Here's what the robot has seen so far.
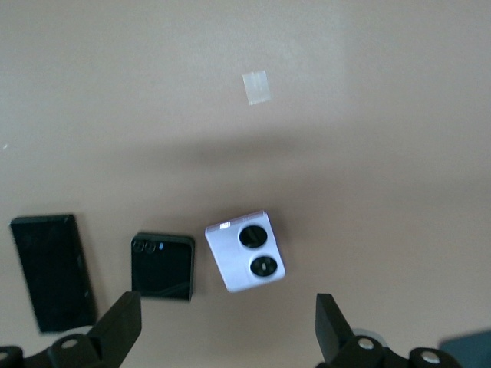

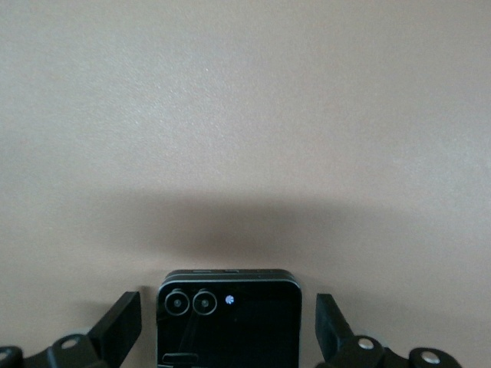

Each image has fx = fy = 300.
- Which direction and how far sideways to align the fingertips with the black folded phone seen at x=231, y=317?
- 0.3cm to the right
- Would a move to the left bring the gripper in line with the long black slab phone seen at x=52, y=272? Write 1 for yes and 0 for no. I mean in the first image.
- 1
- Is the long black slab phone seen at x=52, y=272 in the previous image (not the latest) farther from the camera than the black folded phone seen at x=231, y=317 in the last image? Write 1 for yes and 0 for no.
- 1
